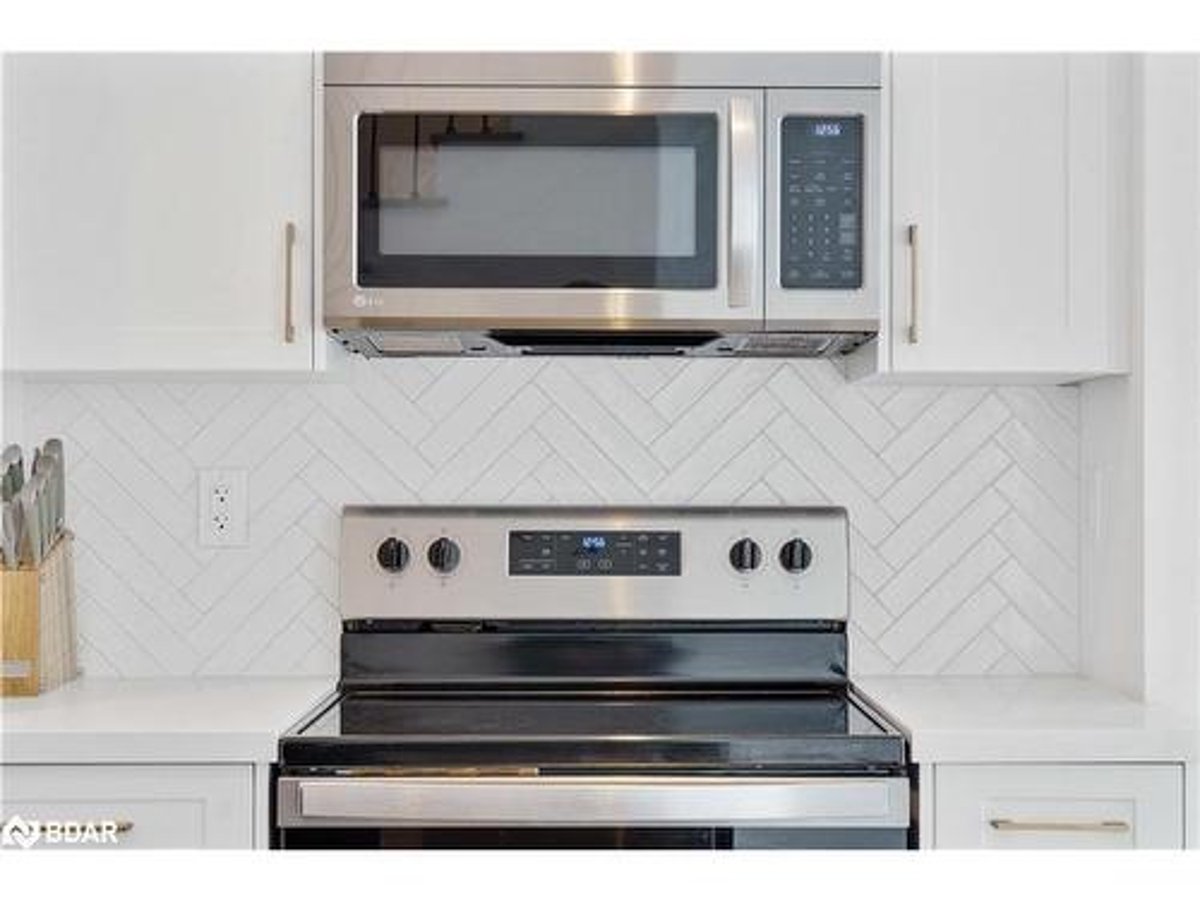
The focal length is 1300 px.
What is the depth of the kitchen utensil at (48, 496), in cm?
210.5
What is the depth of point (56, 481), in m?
2.148
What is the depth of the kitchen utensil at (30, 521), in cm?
203.1
